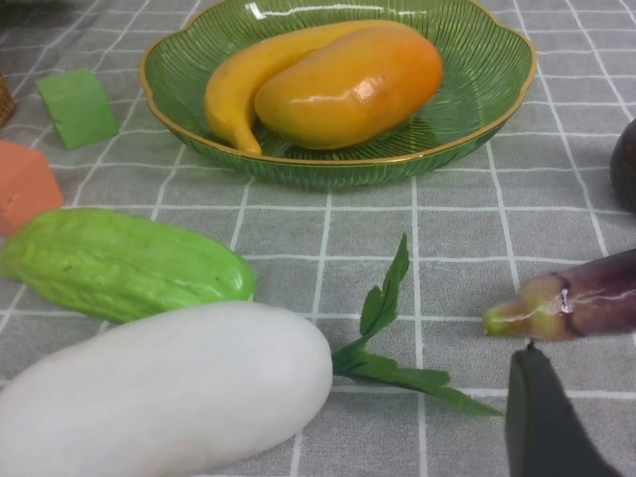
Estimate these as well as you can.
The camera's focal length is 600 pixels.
Depth check: is point (x=308, y=240) in front of point (x=540, y=139) from the camera's point of view?

yes

Depth check: which is nearer the camera, point (x=65, y=440) or point (x=404, y=73)?

point (x=65, y=440)

Please determine how far apart point (x=308, y=240) and point (x=256, y=195) are. (in centimeters)

5.2 centimeters

What's nearer the camera in this picture, point (x=256, y=195) or point (x=477, y=260)?

point (x=477, y=260)

Estimate, in the real 3D scene, the distance from point (x=65, y=440) to point (x=477, y=260). (in centimeters)

20.0 centimeters

